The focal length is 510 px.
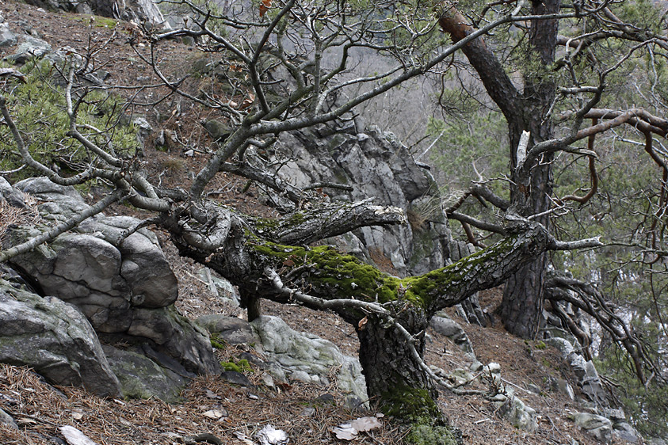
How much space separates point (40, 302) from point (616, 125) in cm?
593

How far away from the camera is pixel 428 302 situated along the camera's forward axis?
4.16m

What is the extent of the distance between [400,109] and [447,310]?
9016mm

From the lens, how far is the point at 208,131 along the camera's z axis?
8.93 meters

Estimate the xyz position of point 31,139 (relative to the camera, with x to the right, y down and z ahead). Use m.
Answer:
(-2.79, -0.76, 4.59)

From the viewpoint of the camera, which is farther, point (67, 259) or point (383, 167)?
point (383, 167)

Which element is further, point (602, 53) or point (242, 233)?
point (602, 53)

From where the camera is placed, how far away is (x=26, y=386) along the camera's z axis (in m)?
2.66

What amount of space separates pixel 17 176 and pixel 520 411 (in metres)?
6.11

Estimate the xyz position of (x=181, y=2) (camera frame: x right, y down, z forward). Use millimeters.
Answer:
(-1282, -1851, 4252)

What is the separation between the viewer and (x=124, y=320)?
369 cm

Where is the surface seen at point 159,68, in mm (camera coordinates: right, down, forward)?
(-3655, -3227, 10543)

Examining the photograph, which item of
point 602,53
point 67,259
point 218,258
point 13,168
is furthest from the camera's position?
point 602,53

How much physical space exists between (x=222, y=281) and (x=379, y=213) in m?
3.05

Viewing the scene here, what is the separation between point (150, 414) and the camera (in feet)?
10.2

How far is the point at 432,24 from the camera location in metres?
4.57

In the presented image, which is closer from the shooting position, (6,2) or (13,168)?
(13,168)

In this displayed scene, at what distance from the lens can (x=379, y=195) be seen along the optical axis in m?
9.34

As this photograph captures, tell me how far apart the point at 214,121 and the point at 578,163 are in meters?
7.62

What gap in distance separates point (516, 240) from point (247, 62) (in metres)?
2.71

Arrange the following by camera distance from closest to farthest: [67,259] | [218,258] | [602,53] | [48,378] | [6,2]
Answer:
[48,378]
[67,259]
[218,258]
[602,53]
[6,2]

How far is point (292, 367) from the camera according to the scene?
15.6ft

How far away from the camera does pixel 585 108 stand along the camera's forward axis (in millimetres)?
4986
